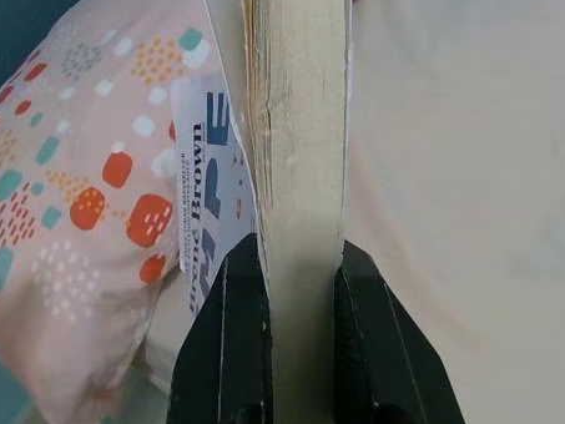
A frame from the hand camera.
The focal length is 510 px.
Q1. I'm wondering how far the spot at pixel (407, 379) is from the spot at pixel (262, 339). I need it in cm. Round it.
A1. 2 centimeters

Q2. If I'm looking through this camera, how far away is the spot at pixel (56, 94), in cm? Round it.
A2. 48 centimeters

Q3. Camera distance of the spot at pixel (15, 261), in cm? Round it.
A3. 42 centimeters

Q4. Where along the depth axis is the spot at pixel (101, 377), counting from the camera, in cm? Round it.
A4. 43 centimeters

